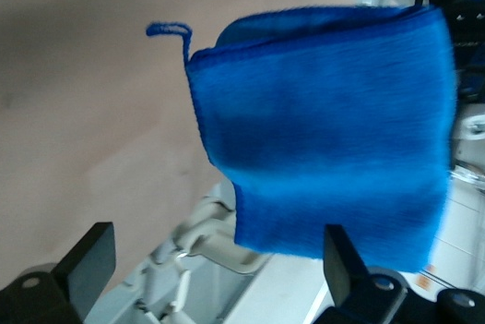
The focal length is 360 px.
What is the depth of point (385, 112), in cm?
15.6
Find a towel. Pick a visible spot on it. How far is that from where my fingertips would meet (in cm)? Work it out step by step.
Where the fingertips would meet: at (219, 245), depth ≈ 16.4 cm
Towel: at (330, 135), depth ≈ 16.5 cm
Ahead = object depth - fingertip depth = 16.5 - 16.4 = 0.1 cm
Right of the fingertips ≈ 5.1 cm
Down from the fingertips ≈ -5.1 cm
Total distance = √(ahead² + right² + down²) = √(0.1² + 5.1² + (-5.1)²) = 7.2 cm
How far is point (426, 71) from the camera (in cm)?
14.7
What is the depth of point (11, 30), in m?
0.40
